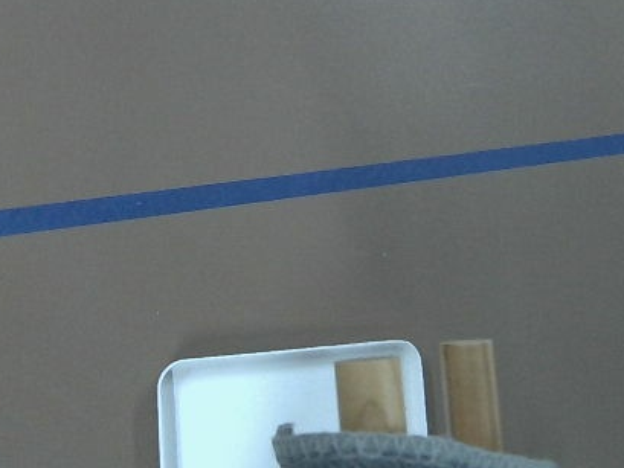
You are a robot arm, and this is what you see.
Question: does the point at 217,342 sit further than 100 mm away from the lens
Answer: Yes

Question: Report the depth value at the point at 160,458.
Answer: The point at 160,458 is at a depth of 270 mm.

Question: The point at 488,95 — depth?
Answer: From the viewpoint of this photo, the point at 488,95 is 331 mm away.

Question: Depth check: which is nearer the camera, the point at 540,28 or the point at 130,461?
Answer: Measured from the camera, the closer of the point at 540,28 and the point at 130,461 is the point at 130,461.

Question: Find the real distance, not the image one, between the point at 130,461 and the point at 400,67.
Answer: distance from the point at 130,461 to the point at 400,67 is roughly 200 mm

Question: how far the point at 160,458 from the point at 453,180
Answer: A straight line from the point at 160,458 to the point at 453,180 would be 170 mm long.

Question: Tell me if the point at 453,180 is nearer to the camera than 100 mm.
Answer: No

